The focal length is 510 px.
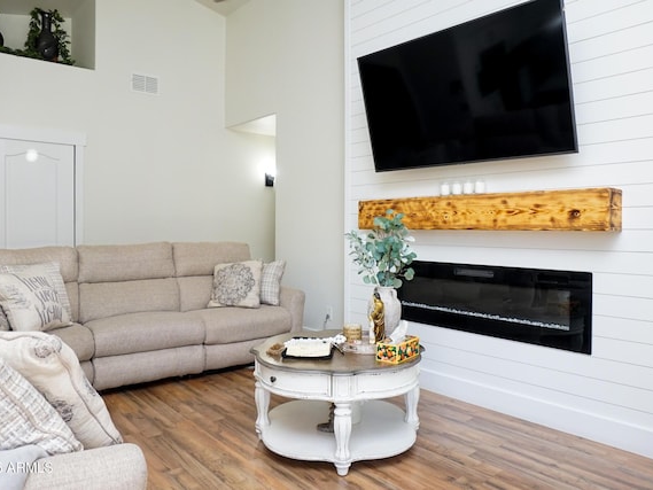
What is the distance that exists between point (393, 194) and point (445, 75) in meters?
0.93

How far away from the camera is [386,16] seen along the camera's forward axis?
3.77 m

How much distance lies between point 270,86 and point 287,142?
2.25 feet

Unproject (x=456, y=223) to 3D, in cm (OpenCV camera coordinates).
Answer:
(81, -14, 319)

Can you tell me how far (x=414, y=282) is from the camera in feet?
12.0

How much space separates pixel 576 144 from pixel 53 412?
2559 mm

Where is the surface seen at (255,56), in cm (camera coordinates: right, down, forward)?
(-74, -197, 541)

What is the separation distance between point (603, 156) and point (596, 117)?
0.69 feet

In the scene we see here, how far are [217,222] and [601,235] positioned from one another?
4.23 m

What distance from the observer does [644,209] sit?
8.11ft

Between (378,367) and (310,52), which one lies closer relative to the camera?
(378,367)

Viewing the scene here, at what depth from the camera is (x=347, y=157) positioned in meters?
4.11

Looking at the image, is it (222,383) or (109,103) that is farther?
(109,103)

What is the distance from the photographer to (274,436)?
8.27ft

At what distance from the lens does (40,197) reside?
4915mm

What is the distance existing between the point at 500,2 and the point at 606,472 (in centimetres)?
258

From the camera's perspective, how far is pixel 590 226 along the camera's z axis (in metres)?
2.54

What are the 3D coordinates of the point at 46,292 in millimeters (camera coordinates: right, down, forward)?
(-1772, 298, 3295)

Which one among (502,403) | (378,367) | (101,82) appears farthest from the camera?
(101,82)

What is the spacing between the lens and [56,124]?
4943 mm

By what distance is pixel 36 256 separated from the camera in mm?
3595

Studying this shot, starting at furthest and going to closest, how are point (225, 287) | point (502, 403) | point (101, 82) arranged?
point (101, 82), point (225, 287), point (502, 403)

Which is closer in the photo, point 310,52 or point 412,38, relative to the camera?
point 412,38
